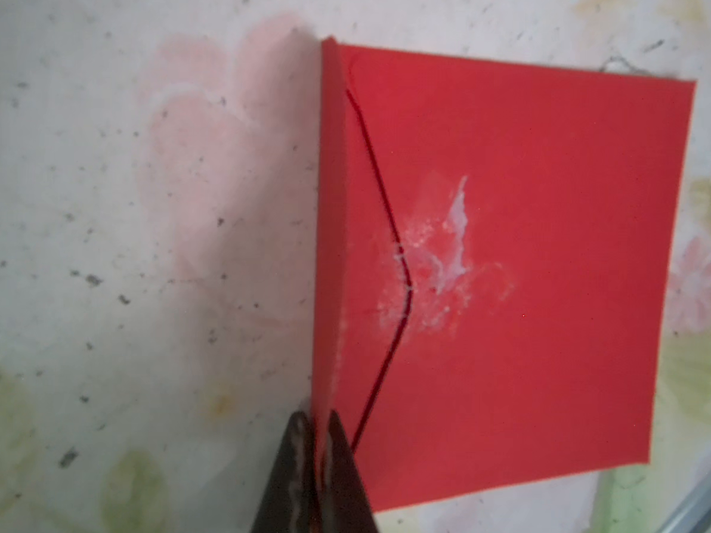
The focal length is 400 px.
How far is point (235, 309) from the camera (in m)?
0.090
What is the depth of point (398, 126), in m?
0.095
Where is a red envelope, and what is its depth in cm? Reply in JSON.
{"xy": [498, 176], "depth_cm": 10.4}
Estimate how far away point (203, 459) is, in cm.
9.2
